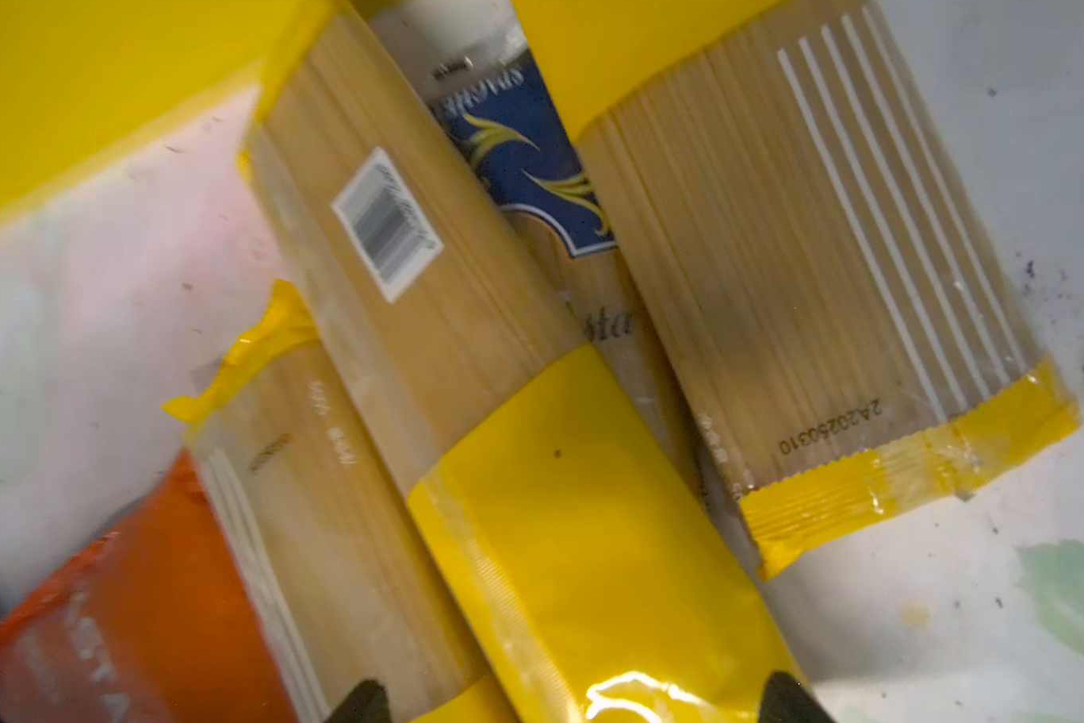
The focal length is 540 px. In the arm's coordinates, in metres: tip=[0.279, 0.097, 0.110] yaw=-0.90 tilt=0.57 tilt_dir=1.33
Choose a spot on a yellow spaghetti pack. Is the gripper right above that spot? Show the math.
Yellow spaghetti pack: pixel (872, 384)
Spot straight below the gripper: (622, 610)
Error right in the picture ≈ 0.057 m
Error up in the picture ≈ 0.051 m
Picture right, in the arm's axes = (cos(yaw), sin(yaw)) = (cos(-0.90), sin(-0.90)) = (0.622, -0.783)
Picture up, in the arm's axes = (-sin(yaw), cos(yaw)) = (0.783, 0.622)
Move = error right × picture right + error up × picture up = 0.057 × (0.622, -0.783) + 0.051 × (0.783, 0.622) = (0.075, -0.013) m
Goal = tip + move = (0.279, 0.097) + (0.075, -0.013) = (0.354, 0.084) m
Length of the move = √(0.075² + (-0.013)²) = 0.076 m
Lined up (within 0.02 m)? 0.076 ≥ 0.02, so no
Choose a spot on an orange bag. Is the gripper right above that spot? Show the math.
Orange bag: pixel (127, 665)
Spot straight below the gripper: (622, 610)
Error right in the picture ≈ -0.209 m
Error up in the picture ≈ -0.055 m
Picture right, in the arm's axes = (cos(yaw), sin(yaw)) = (cos(-0.90), sin(-0.90)) = (0.622, -0.783)
Picture up, in the arm's axes = (-sin(yaw), cos(yaw)) = (0.783, 0.622)
Move = error right × picture right + error up × picture up = -0.209 × (0.622, -0.783) + (-0.055) × (0.783, 0.622) = (-0.173, 0.129) m
Goal = tip + move = (0.279, 0.097) + (-0.173, 0.129) = (0.106, 0.226) m
Length of the move = √((-0.173)² + 0.129²) = 0.216 m
Lined up (within 0.02 m)? 0.216 ≥ 0.02, so no
